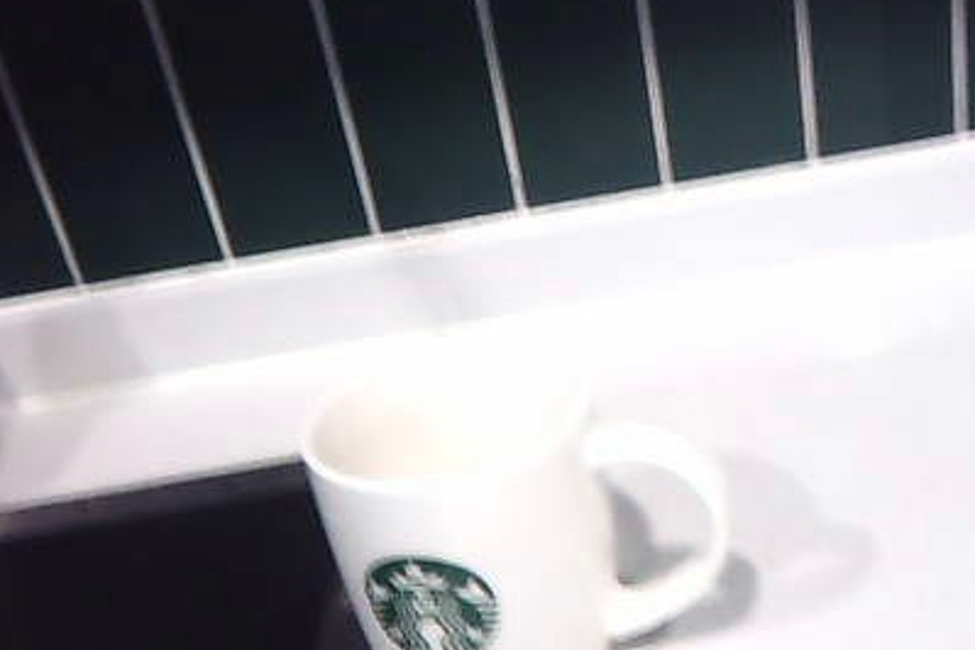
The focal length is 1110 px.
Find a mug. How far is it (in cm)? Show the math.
Position in the image: (472, 531)
Edge pixels: (347, 591), (680, 438)
Apparent size = sqrt((680 - 347)**2 + (591 - 438)**2) = 366 px
Real size ~ 10.8 cm
Distance = focal length * real size / apparent size = 1110 * 10.8 / 366 = 32.8 cm
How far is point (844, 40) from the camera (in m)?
0.556
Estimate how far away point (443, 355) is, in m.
0.359
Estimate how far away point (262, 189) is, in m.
0.567
